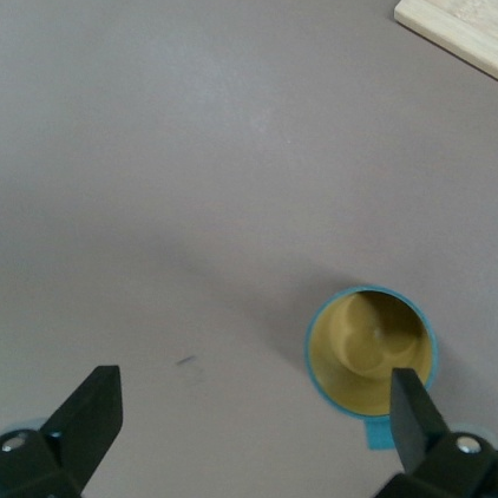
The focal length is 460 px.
Query: Seen from the wrist camera, if the arm fetches the cup at <368, 331> and brings it back to the gripper's starting point, is the trip back a move to the left?
(1) yes
(2) no
Result: 1
Query: If I tell the robot to shift its gripper leftward in the camera frame, will that help it reach the cup at <368, 331>?
(1) no
(2) yes
Result: 1
Query: Between saying the cutting board at <484, 0> is on the photo's right and saying it is on the photo's left, which is the mistake, the second or the first?
(1) the first
(2) the second
Result: 2
